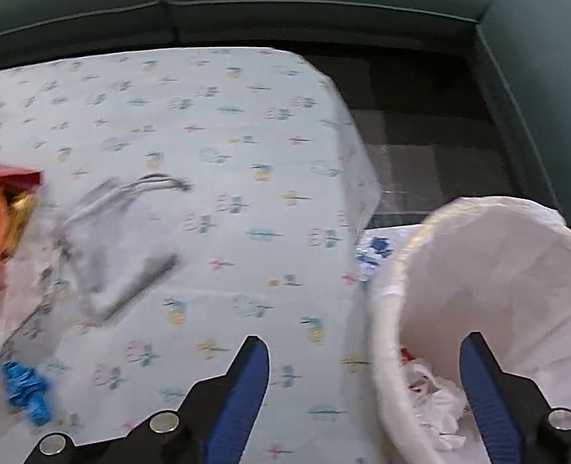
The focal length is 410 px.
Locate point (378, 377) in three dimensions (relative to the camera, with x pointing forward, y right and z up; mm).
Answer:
(234, 54, -89)

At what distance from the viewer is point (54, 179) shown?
33.0 cm

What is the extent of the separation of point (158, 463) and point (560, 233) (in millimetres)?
358

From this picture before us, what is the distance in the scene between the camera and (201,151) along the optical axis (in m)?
0.350

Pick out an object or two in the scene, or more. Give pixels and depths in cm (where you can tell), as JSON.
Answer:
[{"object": "white-lined trash bin", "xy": [520, 267], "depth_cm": 35.3}, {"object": "low table", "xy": [242, 174], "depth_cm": 33.9}, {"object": "clear plastic bag", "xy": [115, 240]}]

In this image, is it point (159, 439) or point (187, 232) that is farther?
point (187, 232)

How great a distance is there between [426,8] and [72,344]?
85.6 centimetres

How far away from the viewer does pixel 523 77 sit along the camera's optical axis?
61.1 centimetres

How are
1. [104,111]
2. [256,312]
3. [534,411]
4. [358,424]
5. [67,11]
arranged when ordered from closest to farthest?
[534,411], [358,424], [256,312], [104,111], [67,11]

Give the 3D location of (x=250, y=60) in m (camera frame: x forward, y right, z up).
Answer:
(0.416, -0.043, 0.184)

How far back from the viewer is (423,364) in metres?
0.440

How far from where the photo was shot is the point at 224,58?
0.416 m

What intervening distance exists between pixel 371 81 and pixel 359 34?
245 mm

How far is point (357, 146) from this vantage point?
49.5 centimetres

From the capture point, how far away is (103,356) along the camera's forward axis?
25.9cm

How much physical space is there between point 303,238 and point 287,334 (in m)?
0.076

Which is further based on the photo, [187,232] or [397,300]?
[187,232]

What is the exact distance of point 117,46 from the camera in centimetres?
78.8
